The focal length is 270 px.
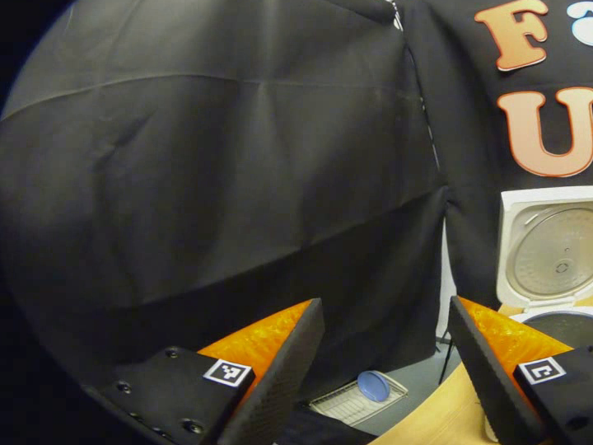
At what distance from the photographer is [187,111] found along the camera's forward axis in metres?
0.406

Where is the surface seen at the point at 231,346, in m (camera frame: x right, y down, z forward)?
(-0.033, 0.061, 0.104)

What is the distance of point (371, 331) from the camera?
0.868 meters

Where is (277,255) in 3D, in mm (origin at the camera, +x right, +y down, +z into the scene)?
(-42, 77, 535)

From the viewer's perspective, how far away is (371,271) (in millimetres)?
758

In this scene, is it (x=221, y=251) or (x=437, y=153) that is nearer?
(x=221, y=251)

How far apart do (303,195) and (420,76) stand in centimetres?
77.8

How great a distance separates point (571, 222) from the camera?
0.710 feet

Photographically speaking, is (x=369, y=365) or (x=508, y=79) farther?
(x=369, y=365)

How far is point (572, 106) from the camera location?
0.337 metres

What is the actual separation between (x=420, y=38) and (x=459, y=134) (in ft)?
1.720

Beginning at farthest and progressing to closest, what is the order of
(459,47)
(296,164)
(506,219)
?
(459,47), (296,164), (506,219)

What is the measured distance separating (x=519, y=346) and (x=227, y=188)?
47.3 cm

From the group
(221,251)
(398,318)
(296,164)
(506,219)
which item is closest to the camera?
(506,219)

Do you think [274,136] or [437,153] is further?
[437,153]

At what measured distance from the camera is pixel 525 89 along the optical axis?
46.3 cm

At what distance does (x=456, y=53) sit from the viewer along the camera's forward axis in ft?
2.130

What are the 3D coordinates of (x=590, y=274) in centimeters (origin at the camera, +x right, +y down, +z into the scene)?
(46.0, 12.3, 21.6)

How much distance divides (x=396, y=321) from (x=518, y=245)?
0.793 m

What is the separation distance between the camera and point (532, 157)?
20.73 inches

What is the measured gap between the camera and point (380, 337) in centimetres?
93.4

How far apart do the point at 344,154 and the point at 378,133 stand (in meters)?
0.164

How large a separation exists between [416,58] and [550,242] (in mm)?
976
